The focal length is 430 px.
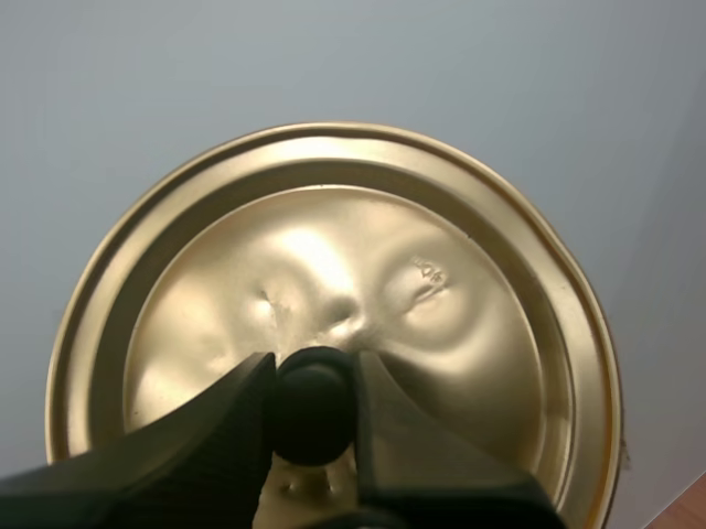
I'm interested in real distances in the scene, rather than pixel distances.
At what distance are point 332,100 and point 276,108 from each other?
0.135ft

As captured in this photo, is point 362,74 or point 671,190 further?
point 671,190

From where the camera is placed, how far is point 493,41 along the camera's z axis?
1.035 feet

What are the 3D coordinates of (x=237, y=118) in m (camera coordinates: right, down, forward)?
(-0.088, -0.102, 0.314)

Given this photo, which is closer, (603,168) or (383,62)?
(383,62)

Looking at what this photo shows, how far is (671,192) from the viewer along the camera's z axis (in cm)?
39.4

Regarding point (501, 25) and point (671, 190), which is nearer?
point (501, 25)

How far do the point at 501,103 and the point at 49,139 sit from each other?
335mm

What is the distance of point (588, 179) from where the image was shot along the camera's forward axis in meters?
0.363

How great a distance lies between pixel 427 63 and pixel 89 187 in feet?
0.859

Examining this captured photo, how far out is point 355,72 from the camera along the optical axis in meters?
0.304

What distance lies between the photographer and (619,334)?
16.52 inches

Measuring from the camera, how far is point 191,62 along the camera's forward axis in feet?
1.017

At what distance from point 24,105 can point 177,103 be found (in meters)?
0.108

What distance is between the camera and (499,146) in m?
0.332

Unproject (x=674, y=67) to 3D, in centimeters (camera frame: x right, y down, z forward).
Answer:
(26.8, -16.2, 36.2)

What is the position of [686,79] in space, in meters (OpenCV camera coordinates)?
(0.283, -0.154, 0.368)

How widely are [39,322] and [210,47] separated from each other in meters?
0.239

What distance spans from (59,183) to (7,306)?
99 mm

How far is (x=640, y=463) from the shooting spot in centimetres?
48.1

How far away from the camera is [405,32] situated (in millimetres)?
300
